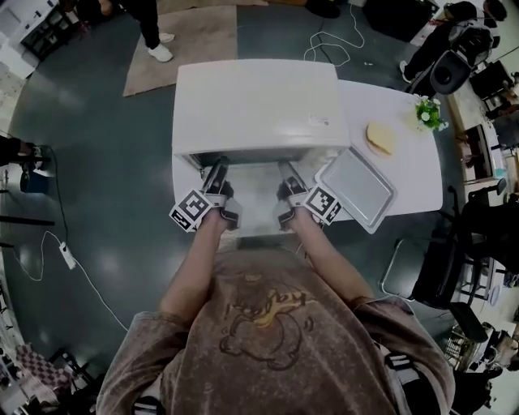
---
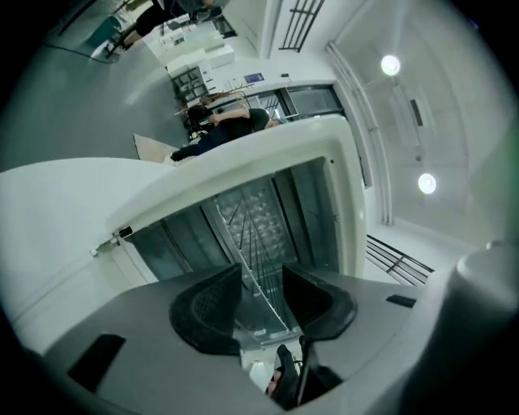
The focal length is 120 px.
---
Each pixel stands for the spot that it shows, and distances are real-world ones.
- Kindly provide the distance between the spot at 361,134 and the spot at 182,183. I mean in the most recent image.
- 4.423m.
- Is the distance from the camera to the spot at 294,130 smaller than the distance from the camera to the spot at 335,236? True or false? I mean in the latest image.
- True.
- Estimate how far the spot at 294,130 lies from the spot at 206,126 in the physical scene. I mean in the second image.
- 3.132m.
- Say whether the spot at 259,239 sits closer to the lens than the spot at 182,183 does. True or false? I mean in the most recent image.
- False.
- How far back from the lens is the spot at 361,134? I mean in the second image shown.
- 2.656m.
